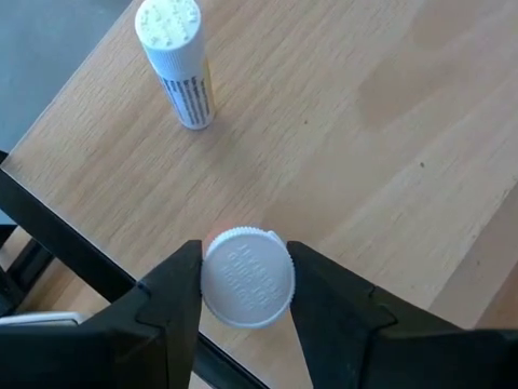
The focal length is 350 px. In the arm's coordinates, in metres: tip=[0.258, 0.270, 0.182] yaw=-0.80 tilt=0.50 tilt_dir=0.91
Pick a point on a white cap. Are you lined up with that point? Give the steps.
White cap: at (245, 278)
Spot straight below the gripper: (250, 258)
Error right in the picture ≈ -0.002 m
Error up in the picture ≈ -0.005 m
Picture right, in the arm's axes = (cos(yaw), sin(yaw)) = (cos(-0.80), sin(-0.80)) = (0.697, -0.717)
Picture up, in the arm's axes = (-sin(yaw), cos(yaw)) = (0.717, 0.697)
Move = error right × picture right + error up × picture up = -0.002 × (0.697, -0.717) + (-0.005) × (0.717, 0.697) = (-0.005, -0.002) m
New position = tip + move = (0.258, 0.270) + (-0.005, -0.002) = (0.253, 0.268) m
Length of the move = √((-0.005)² + (-0.002)²) = 0.005 m
Lined up (within 0.02 m)? 0.005 < 0.02, so yes
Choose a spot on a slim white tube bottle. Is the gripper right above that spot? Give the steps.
Slim white tube bottle: at (176, 59)
Spot straight below the gripper: (250, 258)
Error right in the picture ≈ -0.020 m
Error up in the picture ≈ 0.056 m
Picture right, in the arm's axes = (cos(yaw), sin(yaw)) = (cos(-0.80), sin(-0.80)) = (0.697, -0.717)
Picture up, in the arm's axes = (-sin(yaw), cos(yaw)) = (0.717, 0.697)
Move = error right × picture right + error up × picture up = -0.020 × (0.697, -0.717) + 0.056 × (0.717, 0.697) = (0.026, 0.053) m
New position = tip + move = (0.258, 0.270) + (0.026, 0.053) = (0.284, 0.323) m
Length of the move = √(0.026² + 0.053²) = 0.059 m
Lined up (within 0.02 m)? 0.059 ≥ 0.02, so no
